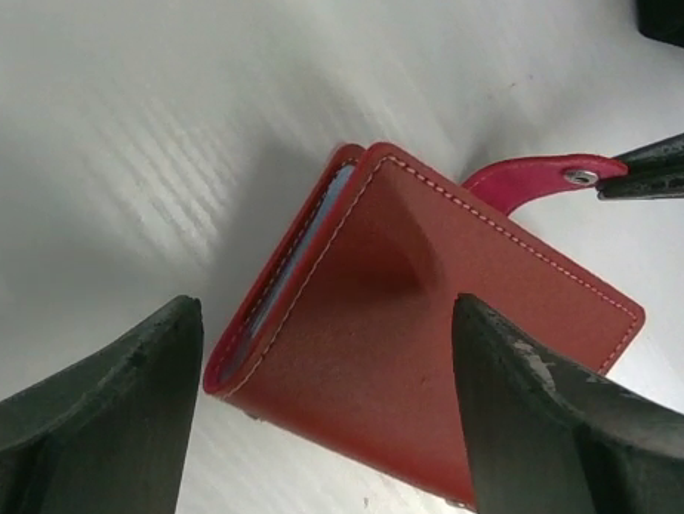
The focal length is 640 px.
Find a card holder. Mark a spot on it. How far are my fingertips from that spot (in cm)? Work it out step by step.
Where the fingertips would meet: at (324, 307), depth ≈ 14.9 cm
Card holder: at (436, 344), depth ≈ 16.4 cm
Ahead = object depth − fingertip depth = 16.4 − 14.9 = 1.5 cm
Right of the fingertips ≈ 2.8 cm
Down from the fingertips ≈ 1.1 cm
Distance = √(ahead² + right² + down²) = √(1.5² + 2.8² + 1.1²) = 3.4 cm
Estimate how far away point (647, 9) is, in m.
0.234
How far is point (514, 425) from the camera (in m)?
0.095
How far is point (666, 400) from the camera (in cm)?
26.2
